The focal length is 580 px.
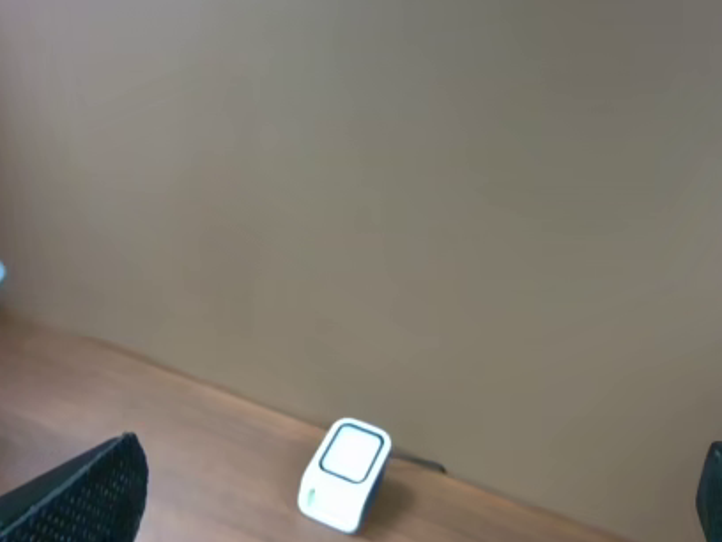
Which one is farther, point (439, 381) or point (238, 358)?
point (238, 358)

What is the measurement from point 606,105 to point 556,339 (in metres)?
0.305

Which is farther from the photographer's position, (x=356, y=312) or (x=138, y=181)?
(x=138, y=181)

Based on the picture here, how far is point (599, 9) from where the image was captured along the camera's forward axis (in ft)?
1.927

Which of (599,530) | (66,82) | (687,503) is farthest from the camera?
(66,82)

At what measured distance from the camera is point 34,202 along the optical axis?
104.7 cm

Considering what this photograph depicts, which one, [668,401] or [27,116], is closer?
[668,401]

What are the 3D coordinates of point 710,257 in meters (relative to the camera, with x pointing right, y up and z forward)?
(0.407, 0.015, 0.626)

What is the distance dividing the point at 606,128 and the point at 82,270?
2.928 feet

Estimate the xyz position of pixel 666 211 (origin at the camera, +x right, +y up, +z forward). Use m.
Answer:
(0.355, 0.069, 0.629)

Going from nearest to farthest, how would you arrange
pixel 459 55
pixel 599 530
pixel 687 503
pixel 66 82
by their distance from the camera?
pixel 459 55, pixel 687 503, pixel 599 530, pixel 66 82

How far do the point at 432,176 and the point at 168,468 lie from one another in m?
0.549

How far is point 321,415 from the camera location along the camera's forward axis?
0.956m

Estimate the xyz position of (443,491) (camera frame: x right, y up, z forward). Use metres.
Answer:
(0.125, -0.329, 0.856)

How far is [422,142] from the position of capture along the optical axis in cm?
72.3

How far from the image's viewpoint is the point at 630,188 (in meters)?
0.636

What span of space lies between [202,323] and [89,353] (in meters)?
0.238

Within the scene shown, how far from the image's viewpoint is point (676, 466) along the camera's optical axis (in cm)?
73.2

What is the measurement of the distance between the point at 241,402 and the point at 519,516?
48.1 centimetres

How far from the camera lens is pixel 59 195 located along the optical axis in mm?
1018

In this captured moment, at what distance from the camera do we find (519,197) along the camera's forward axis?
69.6 cm

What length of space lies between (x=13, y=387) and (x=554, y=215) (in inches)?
34.13

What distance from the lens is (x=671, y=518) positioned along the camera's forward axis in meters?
0.763
